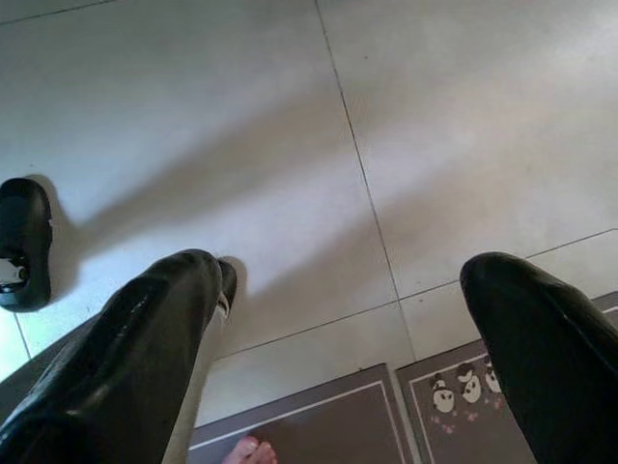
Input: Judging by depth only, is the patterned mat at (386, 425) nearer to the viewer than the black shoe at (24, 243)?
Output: No
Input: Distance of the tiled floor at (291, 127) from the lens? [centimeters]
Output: 62.5cm
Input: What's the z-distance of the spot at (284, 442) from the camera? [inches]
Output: 24.7in
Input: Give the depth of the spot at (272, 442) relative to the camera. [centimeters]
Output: 62.1cm
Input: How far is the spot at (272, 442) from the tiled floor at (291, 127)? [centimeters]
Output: 50.3cm
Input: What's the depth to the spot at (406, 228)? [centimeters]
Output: 65.3cm
